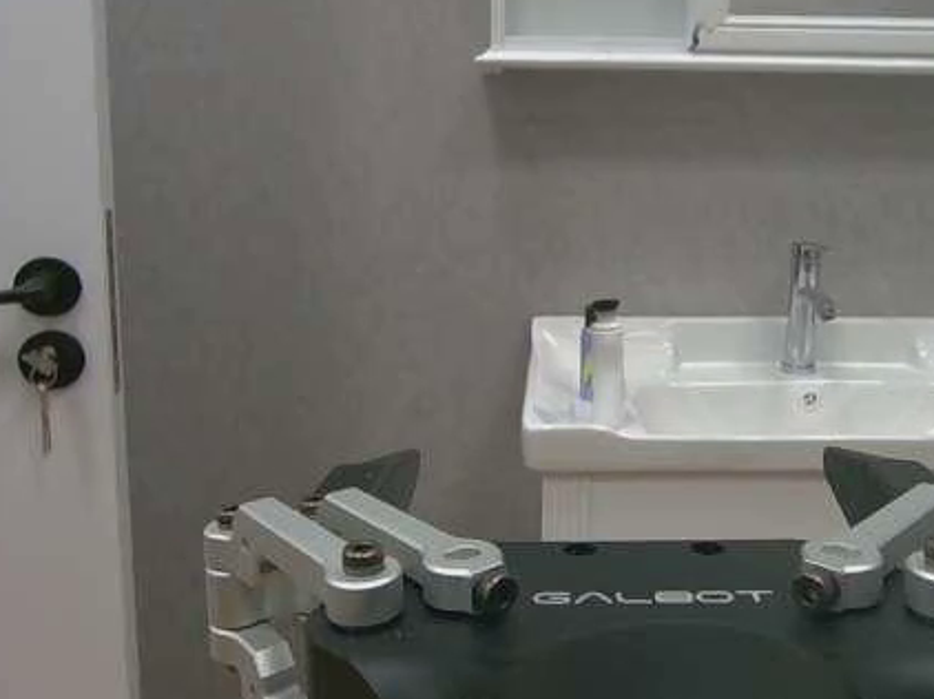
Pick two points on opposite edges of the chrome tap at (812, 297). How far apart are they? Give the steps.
True span ≈ 19.0 cm
Edges: (805, 372), (817, 244)
Apparent span = √((817 - 805)² + (372 - 244)²) = 129 px
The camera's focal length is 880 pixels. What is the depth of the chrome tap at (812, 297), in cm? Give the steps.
Depth = focal length · true span / apparent span = 880 · 19.0 / 129 = 129.6 cm
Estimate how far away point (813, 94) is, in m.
1.295
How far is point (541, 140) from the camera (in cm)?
130.0
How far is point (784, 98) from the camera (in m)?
1.302
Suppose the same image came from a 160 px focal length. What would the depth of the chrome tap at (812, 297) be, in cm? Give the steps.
Depth = focal length · true span / apparent span = 160 · 19.0 / 129 = 23.6 cm
